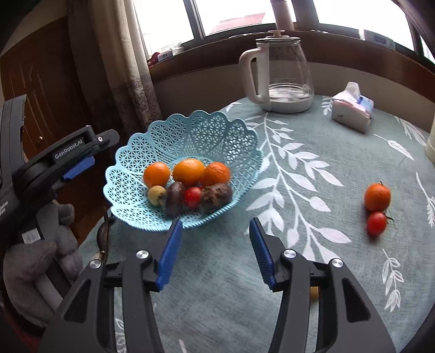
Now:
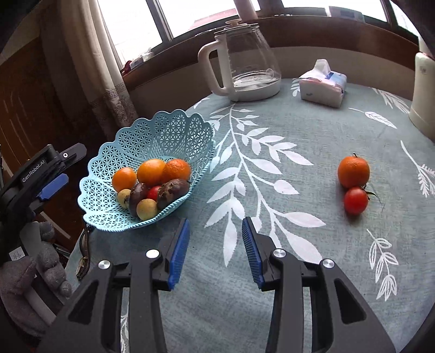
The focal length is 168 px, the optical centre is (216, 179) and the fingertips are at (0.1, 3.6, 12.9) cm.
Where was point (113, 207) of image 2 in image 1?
[141, 201]
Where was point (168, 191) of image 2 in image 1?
[215, 195]
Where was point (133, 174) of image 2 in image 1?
[167, 171]
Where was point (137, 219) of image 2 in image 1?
[171, 219]
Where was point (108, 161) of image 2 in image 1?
[137, 153]
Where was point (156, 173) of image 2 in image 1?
[195, 173]
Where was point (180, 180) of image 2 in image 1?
[225, 185]
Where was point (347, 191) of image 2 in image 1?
[370, 214]
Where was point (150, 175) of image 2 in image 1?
[188, 174]
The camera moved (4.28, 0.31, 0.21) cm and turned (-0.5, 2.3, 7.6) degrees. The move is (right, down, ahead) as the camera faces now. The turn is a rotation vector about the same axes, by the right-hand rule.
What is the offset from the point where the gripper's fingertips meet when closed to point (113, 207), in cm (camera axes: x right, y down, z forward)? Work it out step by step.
Match in image 1: (141, 201)
Lens distortion: too large to triangulate
Depth by eye ≈ 21.0 cm
Right of the camera ≈ -15.1 cm
Down from the camera ≈ 4.1 cm
Offset = (right, down, depth) − fingertips = (-15.1, 4.1, 21.0) − (0.1, 3.6, 12.9) = (-15.2, 0.5, 8.1) cm
Between the fingers? no
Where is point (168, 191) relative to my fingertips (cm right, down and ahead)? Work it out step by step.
Match in image 1: (215, 195)
Lens distortion: small
With the camera's turn undone = (215, 195) rotated by (0.5, -2.3, -7.6) degrees = (210, 194)
Parallax in x = 210 − 168 = 42 px
Pixels from centre = 210 − 216 = -6 px
Depth = (focal length × move right − pixels from centre × move ahead) ÷ parallax = (168 × 4.28 − (-6) × 0.21) ÷ 42 = (719.04 − (-1.26)) ÷ 42 = 720.3 ÷ 42 = 17.1 cm
Right of the camera ≈ -5.1 cm
Down from the camera ≈ 1.3 cm
Offset = (right, down, depth) − fingertips = (-5.1, 1.3, 17.1) − (0.1, 3.6, 12.9) = (-5.2, -2.3, 4.2) cm
Between the fingers? no
